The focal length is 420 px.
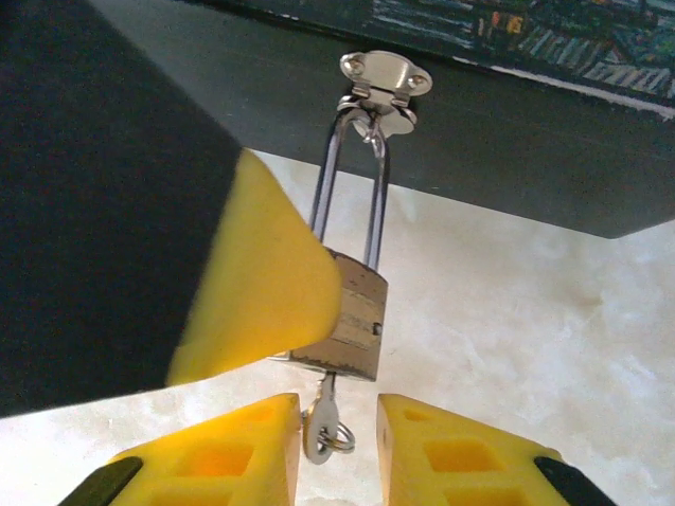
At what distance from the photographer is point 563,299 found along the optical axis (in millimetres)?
173

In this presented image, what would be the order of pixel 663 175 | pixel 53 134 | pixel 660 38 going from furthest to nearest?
pixel 663 175 > pixel 660 38 > pixel 53 134

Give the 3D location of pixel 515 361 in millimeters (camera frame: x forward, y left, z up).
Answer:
(167, -72, -44)

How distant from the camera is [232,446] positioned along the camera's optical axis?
0.231ft

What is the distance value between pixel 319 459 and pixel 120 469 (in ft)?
0.142

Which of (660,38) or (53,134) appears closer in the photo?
(53,134)

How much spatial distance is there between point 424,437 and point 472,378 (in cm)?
10.4

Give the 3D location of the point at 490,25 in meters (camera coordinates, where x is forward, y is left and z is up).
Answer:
(0.098, -0.036, 0.054)

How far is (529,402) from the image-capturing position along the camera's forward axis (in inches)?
6.46

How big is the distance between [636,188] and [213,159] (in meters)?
0.135

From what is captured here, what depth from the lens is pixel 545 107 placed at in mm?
103

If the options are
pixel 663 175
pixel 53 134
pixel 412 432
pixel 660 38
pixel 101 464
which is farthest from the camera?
pixel 101 464

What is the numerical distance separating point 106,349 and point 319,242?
40mm

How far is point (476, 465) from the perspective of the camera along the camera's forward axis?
0.072m

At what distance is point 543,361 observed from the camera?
0.168 m

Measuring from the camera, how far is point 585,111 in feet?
0.331

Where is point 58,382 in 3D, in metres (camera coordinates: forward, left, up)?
(0.049, 0.033, -0.015)

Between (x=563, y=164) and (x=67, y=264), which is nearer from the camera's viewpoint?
(x=67, y=264)

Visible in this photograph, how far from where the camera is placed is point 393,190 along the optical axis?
0.588 feet

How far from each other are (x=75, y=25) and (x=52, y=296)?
33mm

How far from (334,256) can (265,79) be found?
0.063 meters

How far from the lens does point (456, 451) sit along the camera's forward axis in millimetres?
72
